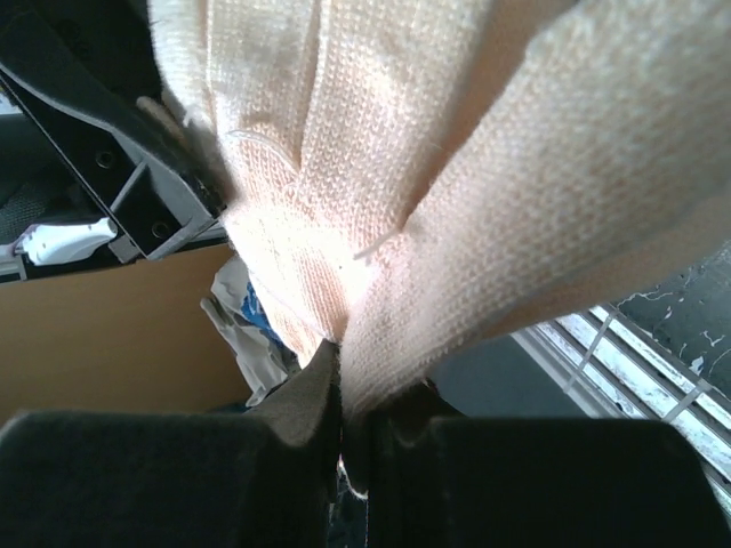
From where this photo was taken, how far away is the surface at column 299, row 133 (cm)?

10.8 cm

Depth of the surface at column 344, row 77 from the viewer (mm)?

97 mm

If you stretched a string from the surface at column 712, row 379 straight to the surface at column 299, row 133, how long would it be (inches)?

12.4 in

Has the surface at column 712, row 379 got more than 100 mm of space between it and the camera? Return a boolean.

True

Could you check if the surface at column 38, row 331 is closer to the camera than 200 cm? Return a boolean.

True

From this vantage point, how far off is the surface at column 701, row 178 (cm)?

6.6 cm

